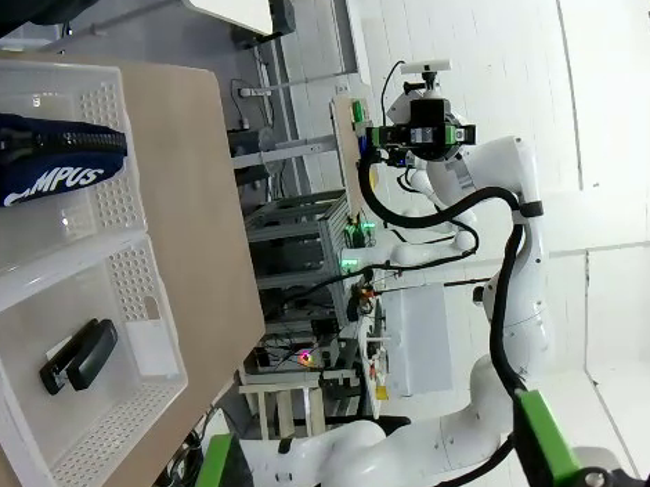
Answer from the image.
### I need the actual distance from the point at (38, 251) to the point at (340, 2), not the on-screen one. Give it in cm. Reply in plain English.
roughly 335.4cm

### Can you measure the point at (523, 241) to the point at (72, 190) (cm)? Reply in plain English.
Close to 64.4cm.

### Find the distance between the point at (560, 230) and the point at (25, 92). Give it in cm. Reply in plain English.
Somewhere around 448.5cm.

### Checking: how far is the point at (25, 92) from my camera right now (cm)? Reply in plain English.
I'd estimate 48.5cm.

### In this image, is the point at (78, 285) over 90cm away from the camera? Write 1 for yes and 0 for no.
0

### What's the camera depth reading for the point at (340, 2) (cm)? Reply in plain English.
Its depth is about 333.9cm.

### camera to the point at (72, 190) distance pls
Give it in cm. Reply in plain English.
It's about 55.0cm away.

